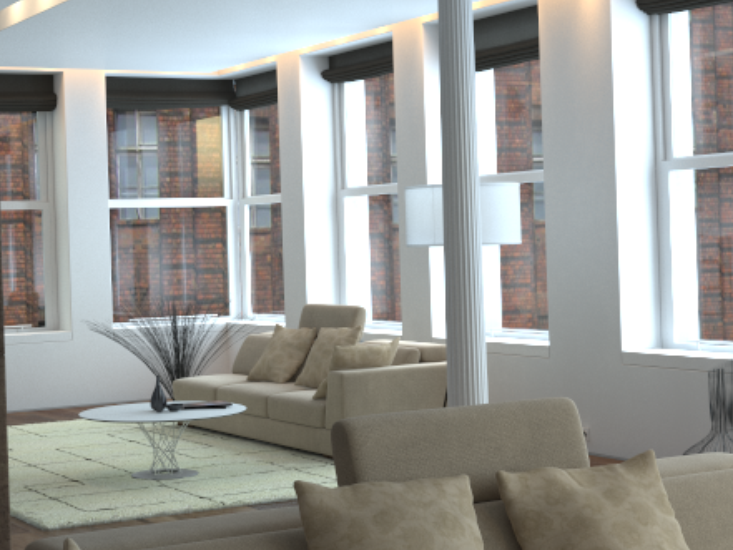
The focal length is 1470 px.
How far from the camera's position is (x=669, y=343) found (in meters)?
9.36

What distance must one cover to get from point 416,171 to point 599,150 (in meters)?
2.03

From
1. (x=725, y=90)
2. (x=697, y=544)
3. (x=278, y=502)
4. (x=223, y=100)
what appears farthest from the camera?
(x=223, y=100)

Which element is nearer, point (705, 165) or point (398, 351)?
point (705, 165)

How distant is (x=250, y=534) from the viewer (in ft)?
12.2

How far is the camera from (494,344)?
33.9 ft

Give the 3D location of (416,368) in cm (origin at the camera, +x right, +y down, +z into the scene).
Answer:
(32, 60, 953)

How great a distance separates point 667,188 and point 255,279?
18.3 ft

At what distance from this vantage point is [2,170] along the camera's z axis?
1303 cm

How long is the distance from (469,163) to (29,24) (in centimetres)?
471

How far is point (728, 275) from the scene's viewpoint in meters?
8.92

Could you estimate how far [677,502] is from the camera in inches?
170

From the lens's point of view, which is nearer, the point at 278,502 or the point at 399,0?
the point at 278,502

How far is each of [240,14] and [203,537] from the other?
6.89 metres

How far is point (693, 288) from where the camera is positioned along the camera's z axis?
9.16 metres

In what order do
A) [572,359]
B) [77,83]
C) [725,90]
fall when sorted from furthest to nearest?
1. [77,83]
2. [572,359]
3. [725,90]

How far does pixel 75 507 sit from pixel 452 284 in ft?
8.65

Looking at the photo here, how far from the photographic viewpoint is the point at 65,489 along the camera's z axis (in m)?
8.46

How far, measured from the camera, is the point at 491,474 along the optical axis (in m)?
4.06

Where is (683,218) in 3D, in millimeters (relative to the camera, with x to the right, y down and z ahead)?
(1942, -350, 9205)

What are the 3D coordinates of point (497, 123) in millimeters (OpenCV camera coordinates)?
(951, -1103, 10800)

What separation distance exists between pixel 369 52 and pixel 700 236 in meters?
3.91

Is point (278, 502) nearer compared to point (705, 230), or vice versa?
point (278, 502)
